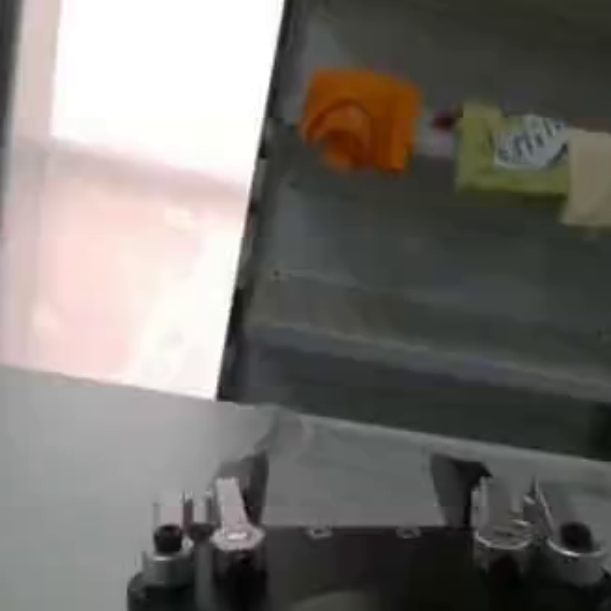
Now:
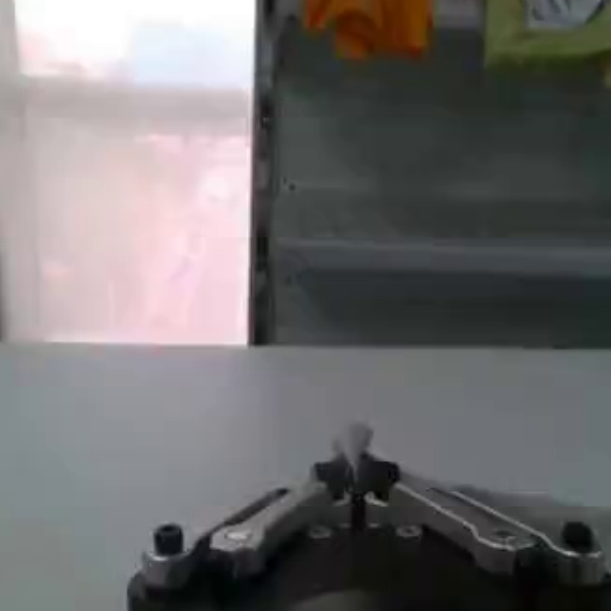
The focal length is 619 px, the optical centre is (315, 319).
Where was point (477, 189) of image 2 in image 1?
[448, 298]
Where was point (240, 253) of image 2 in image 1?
[221, 326]
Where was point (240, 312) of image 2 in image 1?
[212, 379]
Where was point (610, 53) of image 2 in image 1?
[563, 196]
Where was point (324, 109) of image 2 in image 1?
[316, 207]
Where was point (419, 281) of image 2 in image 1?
[384, 375]
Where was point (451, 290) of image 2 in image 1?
[413, 388]
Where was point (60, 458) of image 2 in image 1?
[12, 456]
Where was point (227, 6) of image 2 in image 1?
[244, 106]
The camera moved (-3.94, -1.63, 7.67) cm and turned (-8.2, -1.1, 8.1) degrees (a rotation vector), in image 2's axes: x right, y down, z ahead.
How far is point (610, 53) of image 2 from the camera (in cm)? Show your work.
Same point in image 1: (563, 196)
Lens distortion: small
With the camera's turn undone = (563, 196) rotated by (8.2, 1.1, -8.1) degrees = (561, 62)
Disparity in x = 561 - 610 = -49 px
Pixels from centre = 561 - 315 = 246 px
Depth = (focal length * move right - pixels from centre * move ahead) / disparity = (619 * (-3.94) - 246 * 7.67) / (-49) = (-2438.86 - 1886.82) / (-49) = -4325.68 / (-49) = 88.3 cm
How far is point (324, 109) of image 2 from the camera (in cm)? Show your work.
Same point in image 1: (316, 207)
Lens distortion: small
With the camera's turn undone = (316, 207) rotated by (8.2, 1.1, -8.1) degrees = (305, 113)
Disparity in x = 305 - 324 = -19 px
Pixels from centre = 305 - 315 = -10 px
Depth = (focal length * move right - pixels from centre * move ahead) / disparity = (619 * (-3.94) - (-10) * 7.67) / (-19) = (-2438.86 - (-76.7)) / (-19) = -2362.16 / (-19) = 124.3 cm
